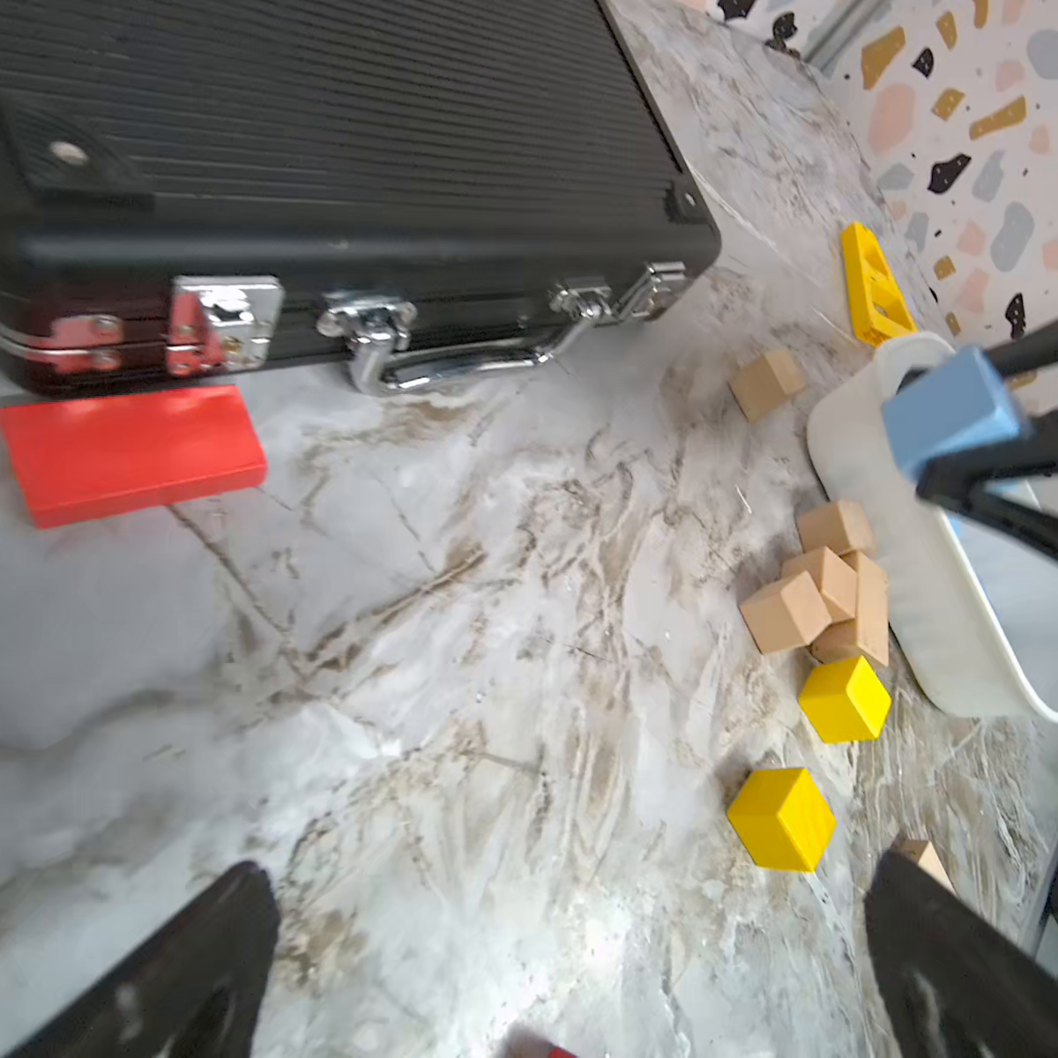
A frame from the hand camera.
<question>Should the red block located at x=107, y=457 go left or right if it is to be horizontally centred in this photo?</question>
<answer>right</answer>
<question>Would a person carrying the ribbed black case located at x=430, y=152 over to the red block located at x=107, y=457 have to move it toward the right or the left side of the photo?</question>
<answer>left</answer>
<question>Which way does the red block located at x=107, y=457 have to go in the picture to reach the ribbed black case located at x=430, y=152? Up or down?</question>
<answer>up</answer>
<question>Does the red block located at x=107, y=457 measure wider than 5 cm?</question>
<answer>No</answer>
